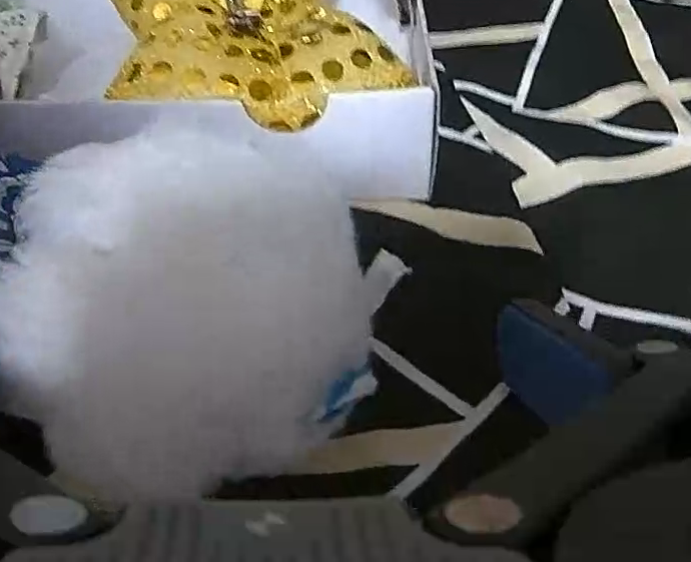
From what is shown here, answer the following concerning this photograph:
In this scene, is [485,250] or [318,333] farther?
[485,250]

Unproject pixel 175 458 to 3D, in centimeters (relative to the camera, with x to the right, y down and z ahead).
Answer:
(-2.8, 3.1, 12.2)

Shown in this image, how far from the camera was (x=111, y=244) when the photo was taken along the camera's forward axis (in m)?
0.12

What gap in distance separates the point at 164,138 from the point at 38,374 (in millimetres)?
60

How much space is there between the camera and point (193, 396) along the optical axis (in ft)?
0.40

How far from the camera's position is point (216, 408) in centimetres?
12.4

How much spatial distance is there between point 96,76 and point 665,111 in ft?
0.63

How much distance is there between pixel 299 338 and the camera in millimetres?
125

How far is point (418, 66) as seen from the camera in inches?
8.09

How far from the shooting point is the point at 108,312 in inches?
4.81

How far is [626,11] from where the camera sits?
27.9 centimetres

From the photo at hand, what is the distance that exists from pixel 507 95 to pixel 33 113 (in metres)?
0.15

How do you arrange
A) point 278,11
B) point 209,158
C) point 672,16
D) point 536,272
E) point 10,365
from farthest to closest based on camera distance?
point 672,16, point 278,11, point 536,272, point 209,158, point 10,365

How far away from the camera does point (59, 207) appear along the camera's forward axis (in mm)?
136

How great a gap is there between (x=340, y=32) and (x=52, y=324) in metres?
0.12

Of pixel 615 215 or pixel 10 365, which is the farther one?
pixel 615 215

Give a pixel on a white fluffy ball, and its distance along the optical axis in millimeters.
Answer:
(177,306), 123 millimeters

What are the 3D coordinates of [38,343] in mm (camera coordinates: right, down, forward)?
(-49, 12, 114)
